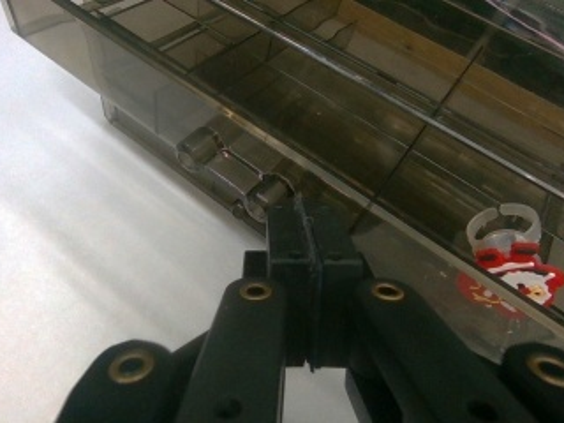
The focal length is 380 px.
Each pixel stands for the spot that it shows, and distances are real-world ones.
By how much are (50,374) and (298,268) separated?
0.407 feet

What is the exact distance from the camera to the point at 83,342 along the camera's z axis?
0.151 meters

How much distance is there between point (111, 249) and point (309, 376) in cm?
10.6

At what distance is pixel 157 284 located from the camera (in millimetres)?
171

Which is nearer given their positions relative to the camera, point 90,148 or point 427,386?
point 427,386

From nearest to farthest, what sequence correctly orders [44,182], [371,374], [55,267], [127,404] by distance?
[127,404] < [371,374] < [55,267] < [44,182]

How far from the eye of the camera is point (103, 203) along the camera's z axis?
0.187 m

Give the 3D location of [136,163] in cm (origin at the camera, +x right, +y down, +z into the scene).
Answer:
(-7.9, -2.6, 20.4)

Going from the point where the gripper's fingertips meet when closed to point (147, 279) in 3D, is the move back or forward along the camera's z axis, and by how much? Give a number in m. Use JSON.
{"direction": "forward", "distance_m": 0.058}

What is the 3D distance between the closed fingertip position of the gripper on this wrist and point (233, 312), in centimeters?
4.9

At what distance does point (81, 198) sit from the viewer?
186 mm

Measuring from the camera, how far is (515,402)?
4.9 centimetres

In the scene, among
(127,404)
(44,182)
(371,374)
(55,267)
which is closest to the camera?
(127,404)

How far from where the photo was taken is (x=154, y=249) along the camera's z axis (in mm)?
180

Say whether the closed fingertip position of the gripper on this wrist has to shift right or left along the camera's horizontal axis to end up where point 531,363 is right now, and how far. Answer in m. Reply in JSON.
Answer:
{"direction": "right", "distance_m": 0.034}

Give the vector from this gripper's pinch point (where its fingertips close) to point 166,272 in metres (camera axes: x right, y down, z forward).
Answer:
(-0.056, 0.020, 0.062)

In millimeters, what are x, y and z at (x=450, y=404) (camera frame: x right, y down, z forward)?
(21, 24, 49)

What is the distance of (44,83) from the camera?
22.1cm

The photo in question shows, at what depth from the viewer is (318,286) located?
78 millimetres

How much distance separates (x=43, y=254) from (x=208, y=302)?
78mm

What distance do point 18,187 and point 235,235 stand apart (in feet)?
0.361

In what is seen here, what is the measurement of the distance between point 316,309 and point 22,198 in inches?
6.67

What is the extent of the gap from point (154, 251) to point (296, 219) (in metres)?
0.106

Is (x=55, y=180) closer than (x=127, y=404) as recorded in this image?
No

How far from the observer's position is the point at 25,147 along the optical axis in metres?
0.195

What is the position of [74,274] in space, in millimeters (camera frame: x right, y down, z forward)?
(-93, 28, 165)
